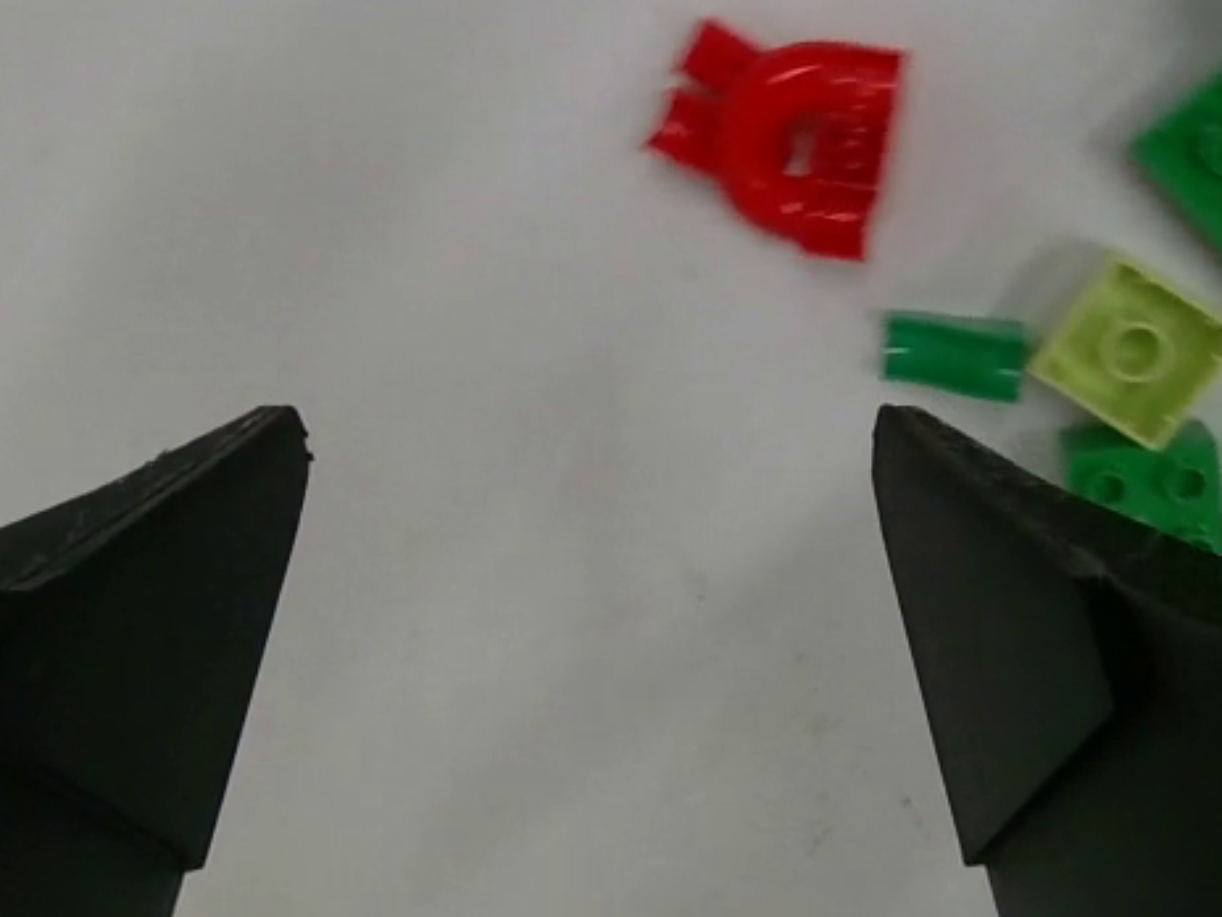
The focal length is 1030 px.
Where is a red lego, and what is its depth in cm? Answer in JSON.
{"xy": [791, 122], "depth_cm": 23.5}
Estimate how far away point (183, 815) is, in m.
0.11
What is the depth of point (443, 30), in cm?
27.3
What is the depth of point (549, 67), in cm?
26.7
